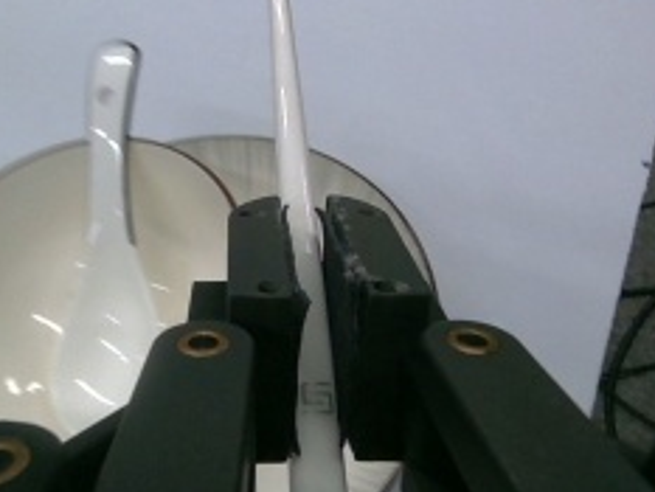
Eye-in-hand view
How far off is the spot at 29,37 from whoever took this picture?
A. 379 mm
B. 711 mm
A. 379 mm
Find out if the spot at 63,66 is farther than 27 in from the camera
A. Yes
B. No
B. No
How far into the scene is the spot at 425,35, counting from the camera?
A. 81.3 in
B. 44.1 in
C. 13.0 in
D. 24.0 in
C. 13.0 in
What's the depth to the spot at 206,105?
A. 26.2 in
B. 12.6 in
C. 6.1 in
B. 12.6 in
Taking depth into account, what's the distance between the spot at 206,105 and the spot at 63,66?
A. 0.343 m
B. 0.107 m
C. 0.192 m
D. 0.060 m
B. 0.107 m
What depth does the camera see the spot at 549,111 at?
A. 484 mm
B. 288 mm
B. 288 mm
